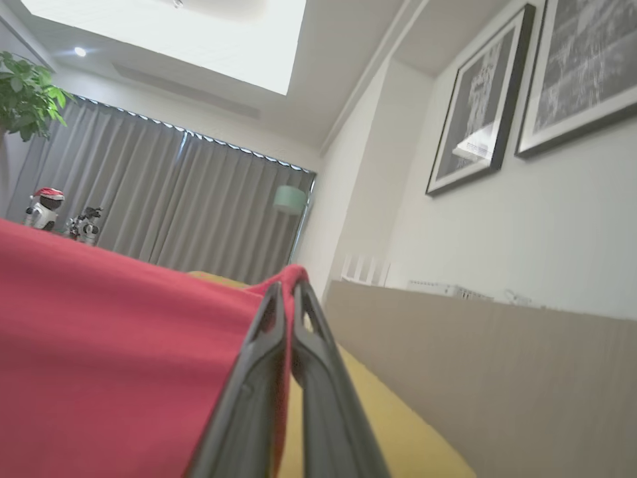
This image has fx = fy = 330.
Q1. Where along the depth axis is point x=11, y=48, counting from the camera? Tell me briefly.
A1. The camera sees point x=11, y=48 at a depth of 268 centimeters.

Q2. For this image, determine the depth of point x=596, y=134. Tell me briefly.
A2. The z-distance from the camera to point x=596, y=134 is 82 centimeters.

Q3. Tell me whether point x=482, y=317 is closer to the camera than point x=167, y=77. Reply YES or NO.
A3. YES.

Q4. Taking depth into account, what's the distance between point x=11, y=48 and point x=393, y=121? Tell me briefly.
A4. In the real scene, point x=11, y=48 and point x=393, y=121 are separated by 339 centimeters, point to point.

